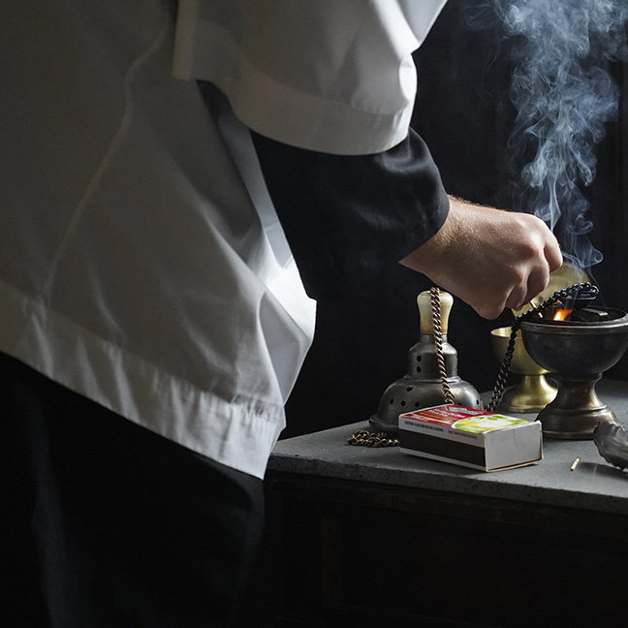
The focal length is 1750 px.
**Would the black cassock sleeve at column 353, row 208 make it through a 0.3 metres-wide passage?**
yes

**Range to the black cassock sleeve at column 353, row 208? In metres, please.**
1.3 metres

